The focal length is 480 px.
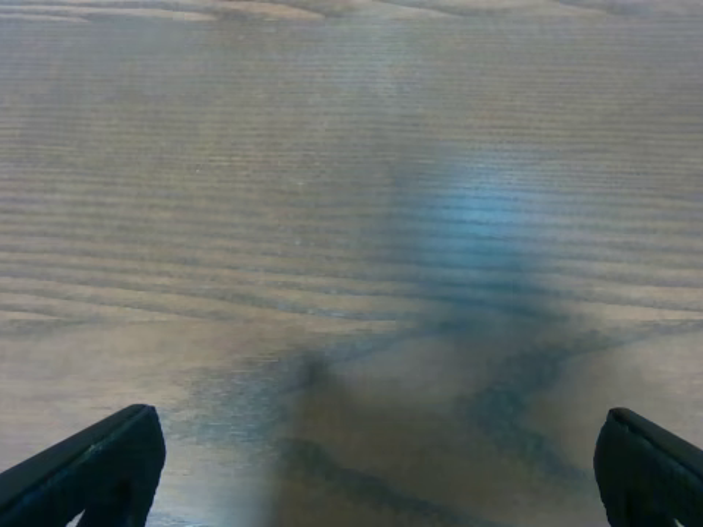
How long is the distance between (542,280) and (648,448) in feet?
0.397

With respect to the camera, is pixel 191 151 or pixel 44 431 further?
pixel 191 151

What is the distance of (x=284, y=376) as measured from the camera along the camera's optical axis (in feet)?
0.595

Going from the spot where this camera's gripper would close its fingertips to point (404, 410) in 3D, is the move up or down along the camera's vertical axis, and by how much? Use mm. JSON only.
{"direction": "down", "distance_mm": 20}

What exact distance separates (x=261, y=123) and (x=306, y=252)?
77 millimetres

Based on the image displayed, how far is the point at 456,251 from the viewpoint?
0.199 m

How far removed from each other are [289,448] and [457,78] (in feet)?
0.635

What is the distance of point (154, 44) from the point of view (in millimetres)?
269

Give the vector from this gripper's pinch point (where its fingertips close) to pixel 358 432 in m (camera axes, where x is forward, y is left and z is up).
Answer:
(0.075, 0.001, -0.027)

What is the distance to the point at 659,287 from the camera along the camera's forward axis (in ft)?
0.608

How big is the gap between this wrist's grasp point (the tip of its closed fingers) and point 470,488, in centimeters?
8.6

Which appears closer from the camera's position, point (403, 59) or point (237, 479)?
point (237, 479)

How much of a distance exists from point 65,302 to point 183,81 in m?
0.127

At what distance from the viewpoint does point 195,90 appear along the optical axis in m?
0.251

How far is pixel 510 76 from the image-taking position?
0.791 ft

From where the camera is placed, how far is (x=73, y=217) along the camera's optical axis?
22.1 centimetres

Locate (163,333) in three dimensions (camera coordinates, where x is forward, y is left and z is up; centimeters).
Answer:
(19.3, 7.5, -2.8)

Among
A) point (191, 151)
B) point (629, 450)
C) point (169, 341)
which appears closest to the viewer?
point (629, 450)

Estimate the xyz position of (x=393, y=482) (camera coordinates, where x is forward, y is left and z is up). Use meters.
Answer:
(0.163, -0.015, -0.075)

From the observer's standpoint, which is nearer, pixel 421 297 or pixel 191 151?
pixel 421 297

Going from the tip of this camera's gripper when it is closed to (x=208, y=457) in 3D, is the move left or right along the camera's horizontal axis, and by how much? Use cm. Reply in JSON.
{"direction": "left", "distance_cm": 5.4}

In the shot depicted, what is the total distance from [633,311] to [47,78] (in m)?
0.310

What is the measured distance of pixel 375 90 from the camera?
0.243 metres

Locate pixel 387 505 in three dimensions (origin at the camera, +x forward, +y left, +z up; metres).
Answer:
(0.159, -0.012, -0.082)

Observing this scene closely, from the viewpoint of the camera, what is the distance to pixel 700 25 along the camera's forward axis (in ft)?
0.817

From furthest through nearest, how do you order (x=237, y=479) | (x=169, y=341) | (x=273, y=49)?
1. (x=273, y=49)
2. (x=169, y=341)
3. (x=237, y=479)

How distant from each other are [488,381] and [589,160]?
11.7cm
